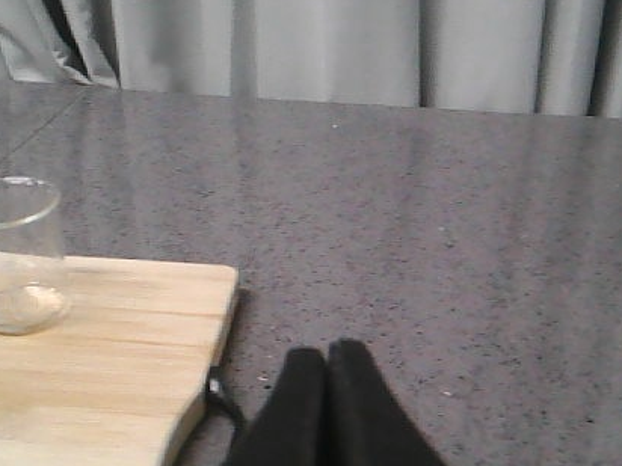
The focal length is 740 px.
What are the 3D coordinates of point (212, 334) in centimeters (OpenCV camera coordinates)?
(-4.7, 4.8, 35.9)

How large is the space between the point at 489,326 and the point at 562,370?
45mm

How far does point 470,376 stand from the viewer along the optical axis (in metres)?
0.366

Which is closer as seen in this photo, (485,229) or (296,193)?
(485,229)

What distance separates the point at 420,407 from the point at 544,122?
420 millimetres

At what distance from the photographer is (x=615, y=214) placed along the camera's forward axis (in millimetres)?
523

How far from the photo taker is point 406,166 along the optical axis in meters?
0.588

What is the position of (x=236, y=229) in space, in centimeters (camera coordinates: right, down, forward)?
(-4.9, -0.2, 48.9)

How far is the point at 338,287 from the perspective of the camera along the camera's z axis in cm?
43.2

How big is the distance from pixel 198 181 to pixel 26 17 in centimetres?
28.9

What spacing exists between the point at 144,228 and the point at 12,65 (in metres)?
0.358

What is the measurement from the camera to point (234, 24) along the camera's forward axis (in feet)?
2.332

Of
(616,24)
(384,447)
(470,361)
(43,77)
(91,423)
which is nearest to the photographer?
(384,447)

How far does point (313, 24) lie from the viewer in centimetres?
69.7

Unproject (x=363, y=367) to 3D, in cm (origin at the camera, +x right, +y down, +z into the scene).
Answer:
(0.7, 1.9, 10.6)

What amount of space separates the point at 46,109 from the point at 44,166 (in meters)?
0.129

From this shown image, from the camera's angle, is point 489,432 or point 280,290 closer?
point 489,432

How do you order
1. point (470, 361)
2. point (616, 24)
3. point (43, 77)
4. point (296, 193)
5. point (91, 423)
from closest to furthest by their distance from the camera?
point (91, 423) → point (470, 361) → point (296, 193) → point (616, 24) → point (43, 77)

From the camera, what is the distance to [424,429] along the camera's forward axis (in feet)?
1.094

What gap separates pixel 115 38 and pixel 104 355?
1.492 feet

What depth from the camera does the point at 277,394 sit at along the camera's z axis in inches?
3.84

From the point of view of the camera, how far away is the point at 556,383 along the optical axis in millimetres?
363
